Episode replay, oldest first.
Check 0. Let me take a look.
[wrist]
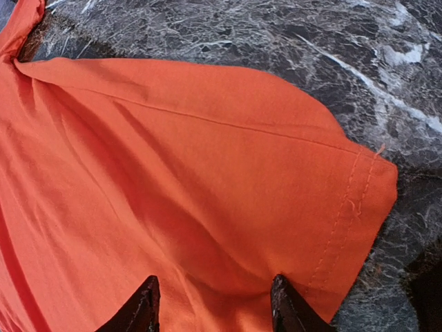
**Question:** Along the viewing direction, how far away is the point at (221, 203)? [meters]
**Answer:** 0.105 meters

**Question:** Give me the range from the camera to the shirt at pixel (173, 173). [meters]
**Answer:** 0.112 meters

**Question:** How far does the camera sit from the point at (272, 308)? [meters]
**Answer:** 0.092 meters

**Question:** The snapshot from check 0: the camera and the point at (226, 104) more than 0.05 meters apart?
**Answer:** Yep

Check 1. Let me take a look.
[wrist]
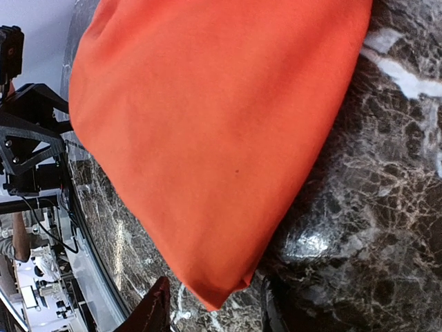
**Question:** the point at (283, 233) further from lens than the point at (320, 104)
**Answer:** Yep

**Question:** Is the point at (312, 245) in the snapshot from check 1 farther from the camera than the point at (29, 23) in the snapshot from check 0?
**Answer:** Nope

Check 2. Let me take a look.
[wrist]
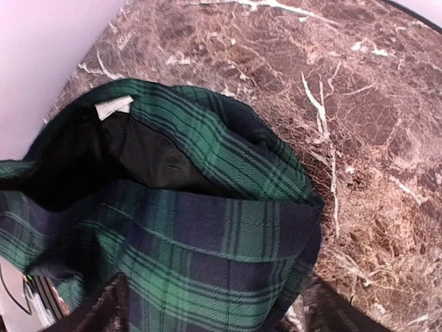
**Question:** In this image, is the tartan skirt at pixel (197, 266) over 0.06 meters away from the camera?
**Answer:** Yep

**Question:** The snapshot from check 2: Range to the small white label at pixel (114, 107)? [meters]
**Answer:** 0.207 meters

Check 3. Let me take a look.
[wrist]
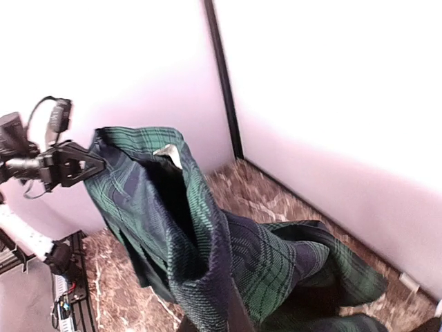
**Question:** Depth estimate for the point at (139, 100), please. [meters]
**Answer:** 0.728 meters

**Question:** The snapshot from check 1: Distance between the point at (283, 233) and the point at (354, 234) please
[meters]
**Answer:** 0.029 meters

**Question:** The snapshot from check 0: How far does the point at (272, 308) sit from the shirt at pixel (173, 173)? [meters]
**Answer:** 0.079 meters

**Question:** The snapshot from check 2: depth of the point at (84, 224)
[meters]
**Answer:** 0.229 meters

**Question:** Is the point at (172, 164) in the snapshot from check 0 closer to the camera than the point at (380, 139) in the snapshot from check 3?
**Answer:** Yep

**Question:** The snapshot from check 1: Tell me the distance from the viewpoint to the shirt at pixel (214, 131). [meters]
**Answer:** 0.090 meters

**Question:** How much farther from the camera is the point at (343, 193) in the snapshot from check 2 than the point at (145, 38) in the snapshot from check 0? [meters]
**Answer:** 0.064 meters

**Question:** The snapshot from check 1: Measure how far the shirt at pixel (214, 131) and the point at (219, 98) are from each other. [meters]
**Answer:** 0.013 meters

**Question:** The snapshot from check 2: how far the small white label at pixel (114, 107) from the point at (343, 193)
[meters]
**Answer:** 0.228 meters

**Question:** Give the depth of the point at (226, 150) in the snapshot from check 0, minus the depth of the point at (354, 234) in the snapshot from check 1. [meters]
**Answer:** 0.037 meters

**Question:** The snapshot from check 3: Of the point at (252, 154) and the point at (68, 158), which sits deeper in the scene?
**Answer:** The point at (252, 154)

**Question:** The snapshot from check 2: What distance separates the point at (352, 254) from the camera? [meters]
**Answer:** 0.179 meters

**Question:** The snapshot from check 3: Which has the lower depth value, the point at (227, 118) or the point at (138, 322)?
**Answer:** The point at (138, 322)

